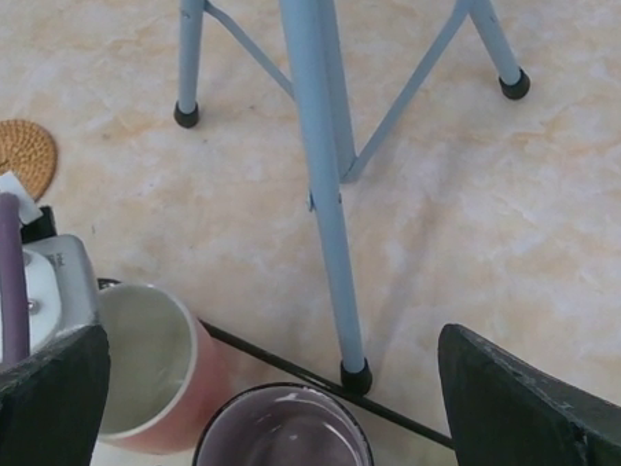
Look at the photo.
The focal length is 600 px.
Question: Find the depth of the spot at pixel (279, 363).
Answer: 381 millimeters from the camera.

Question: How far into the scene is the spot at pixel (30, 143), counting from the camera?
Answer: Somewhere near 493 millimeters.

Question: Give an estimate of the distance between the spot at pixel (183, 348) and the spot at pixel (30, 143).
Answer: Looks like 266 millimeters.

Question: Which one is closer to the lens, the spot at pixel (171, 10) or the spot at pixel (331, 422), in this image?
Answer: the spot at pixel (331, 422)

